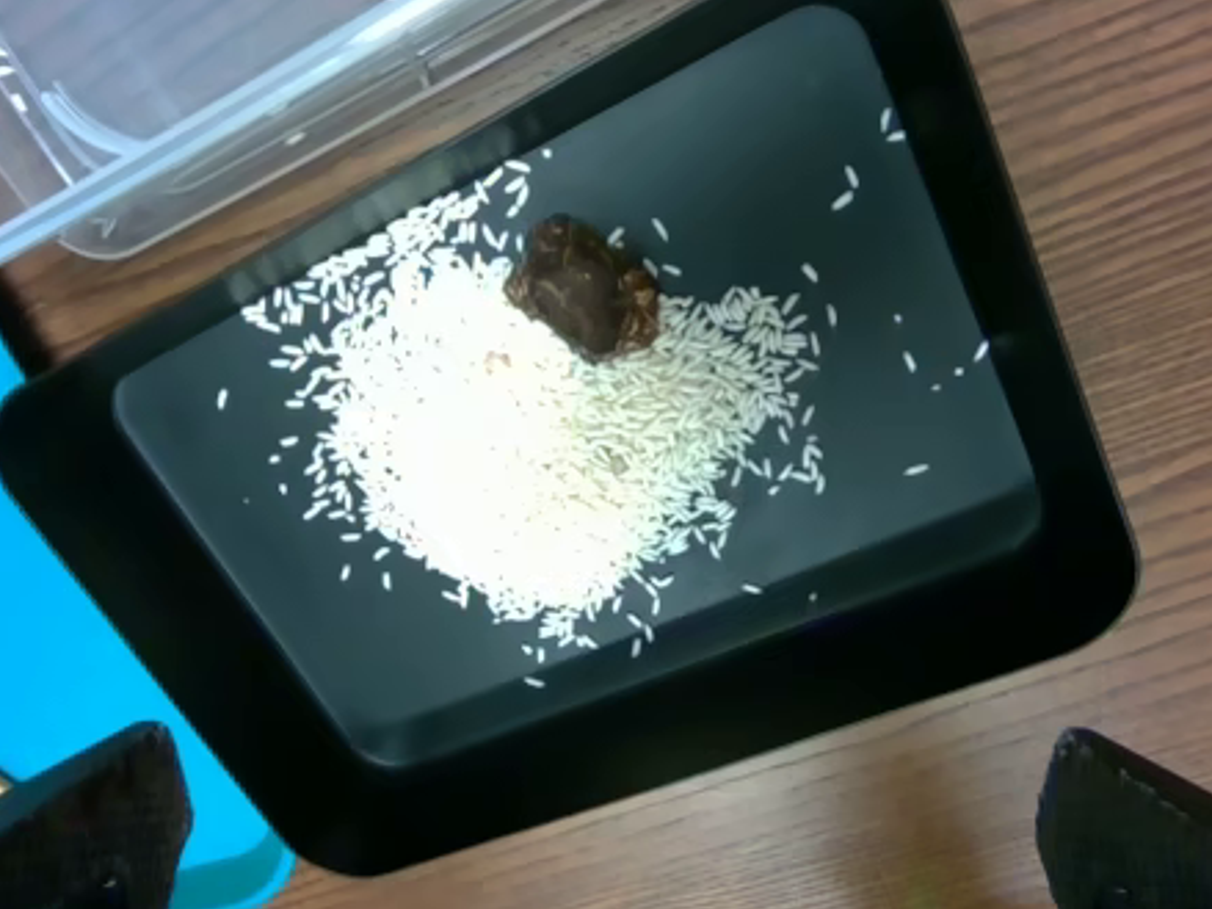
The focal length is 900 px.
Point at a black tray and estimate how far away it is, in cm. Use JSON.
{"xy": [951, 573], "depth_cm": 27.5}
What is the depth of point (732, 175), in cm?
23.7
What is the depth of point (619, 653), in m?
0.30
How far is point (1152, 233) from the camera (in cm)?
23.5
